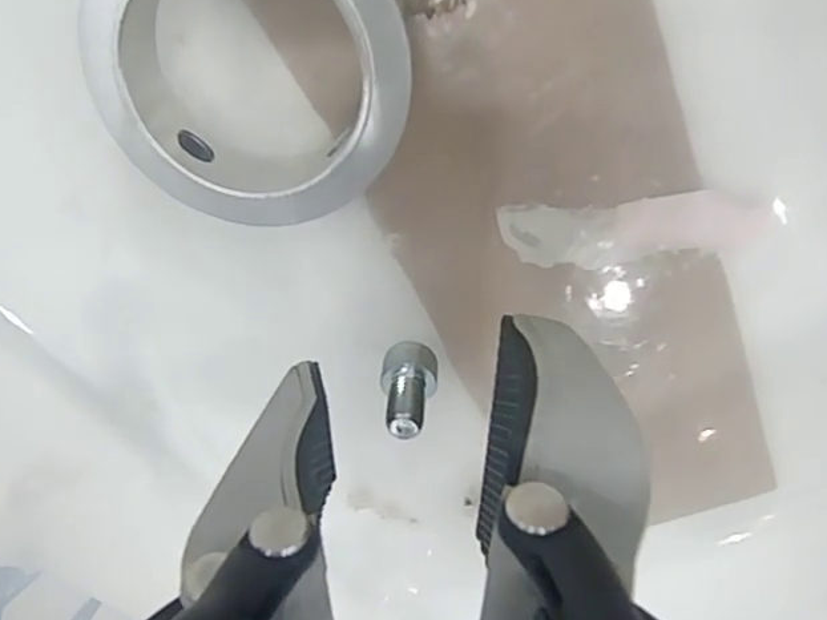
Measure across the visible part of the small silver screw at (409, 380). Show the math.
True size ~ 2.2 cm
Edges: (409, 341), (409, 439)
Apparent size = 439 - 341 = 98 px
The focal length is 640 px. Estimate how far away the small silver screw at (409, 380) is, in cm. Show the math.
Distance = focal length * true size / apparent size = 640 * 2.2 / 98 = 14.4 cm
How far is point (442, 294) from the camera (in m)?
0.138
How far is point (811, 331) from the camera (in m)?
0.142
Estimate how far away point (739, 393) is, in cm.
15.4
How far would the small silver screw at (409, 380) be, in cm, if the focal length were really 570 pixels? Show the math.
Distance = focal length * true size / apparent size = 570 * 2.2 / 98 = 12.8 cm
